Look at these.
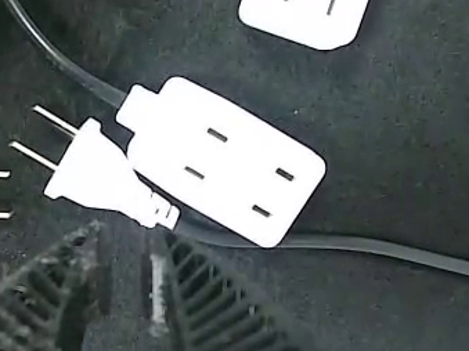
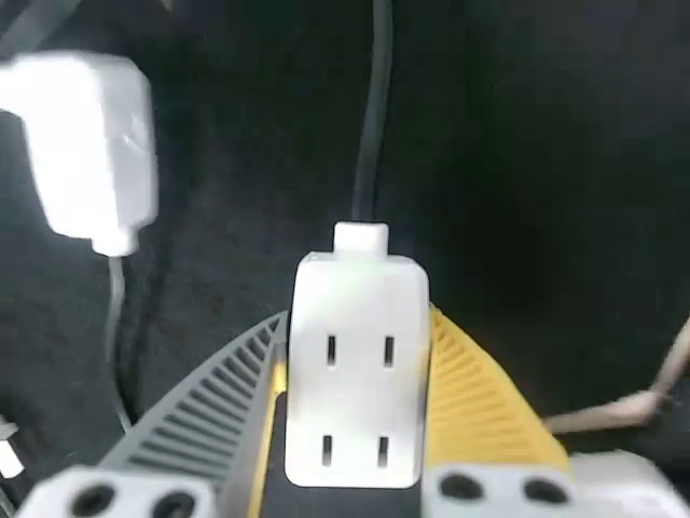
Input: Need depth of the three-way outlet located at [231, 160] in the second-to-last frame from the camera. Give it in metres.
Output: 0.169
